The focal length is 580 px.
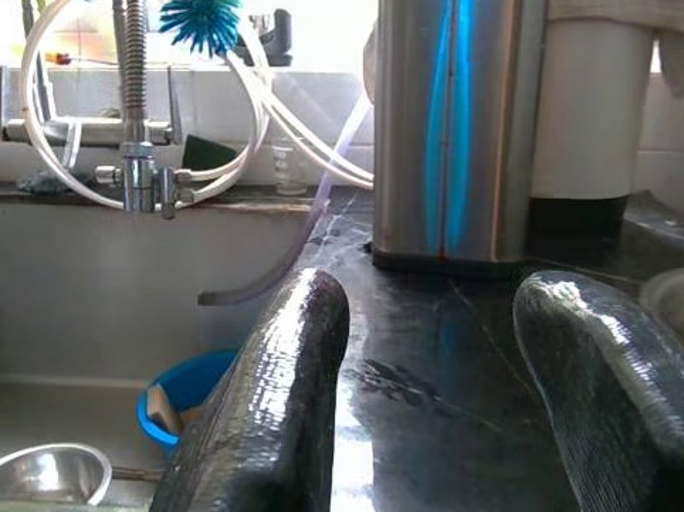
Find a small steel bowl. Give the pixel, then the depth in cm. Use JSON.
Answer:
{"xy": [39, 471], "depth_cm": 54.7}

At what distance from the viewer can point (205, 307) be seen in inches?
24.72

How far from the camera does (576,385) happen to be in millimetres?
77

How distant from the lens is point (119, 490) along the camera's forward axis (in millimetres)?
529

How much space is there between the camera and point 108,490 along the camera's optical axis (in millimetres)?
527

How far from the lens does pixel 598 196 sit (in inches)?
18.25

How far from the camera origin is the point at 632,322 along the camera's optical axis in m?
0.071

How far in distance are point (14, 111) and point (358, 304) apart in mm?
503

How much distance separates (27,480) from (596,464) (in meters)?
0.600

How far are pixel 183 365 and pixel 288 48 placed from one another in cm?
36.3

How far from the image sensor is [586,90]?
1.418 ft

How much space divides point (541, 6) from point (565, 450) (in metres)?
0.311

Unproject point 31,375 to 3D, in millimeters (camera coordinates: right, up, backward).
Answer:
(-373, -143, -689)

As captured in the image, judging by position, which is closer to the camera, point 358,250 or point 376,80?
point 376,80

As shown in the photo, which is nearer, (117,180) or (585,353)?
(585,353)

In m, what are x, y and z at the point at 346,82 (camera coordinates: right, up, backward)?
(0.005, 0.181, -0.585)

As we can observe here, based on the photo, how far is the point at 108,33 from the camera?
0.620 metres
